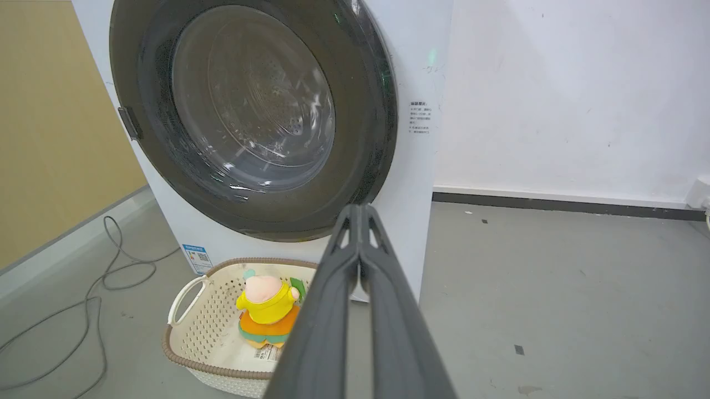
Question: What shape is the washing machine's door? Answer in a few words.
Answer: Round.

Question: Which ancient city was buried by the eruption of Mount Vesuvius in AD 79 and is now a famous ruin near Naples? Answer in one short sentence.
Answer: The city was Pompeii.

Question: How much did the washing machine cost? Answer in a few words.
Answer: Can't tell from the photo.

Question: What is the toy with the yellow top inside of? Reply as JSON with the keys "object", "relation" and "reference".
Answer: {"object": "toy with yellow top", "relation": "in", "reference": "basket"}

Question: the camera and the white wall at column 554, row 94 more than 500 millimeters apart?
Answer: yes

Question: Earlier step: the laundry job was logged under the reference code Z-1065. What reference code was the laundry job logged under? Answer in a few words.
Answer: Z-1065

